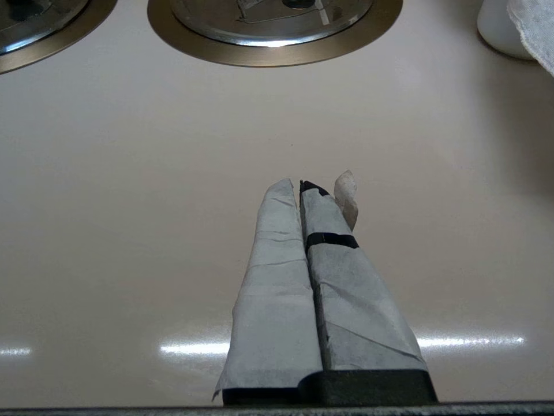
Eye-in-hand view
Is the surface at (535, 188) nearer the camera than the lid at (266, 26) is? Answer yes or no. Yes
distance from the lid at (266, 26) to the collar at (272, 54)? Roughly 4.3 centimetres
The surface at (2, 129) closer than the surface at (379, 26)? Answer yes or no. Yes
Which has the larger distance to the camera, the surface at (60, 168) or the surface at (240, 97)? The surface at (240, 97)
how far away is the collar at (272, 54) from the camera in this shot Roughly 38.8 centimetres
Which is the more faraway one, the surface at (3, 55) or the surface at (220, 200)? The surface at (3, 55)
Quick check: how far is the surface at (2, 129) from the surface at (379, 26)? Roughly 39.6 centimetres
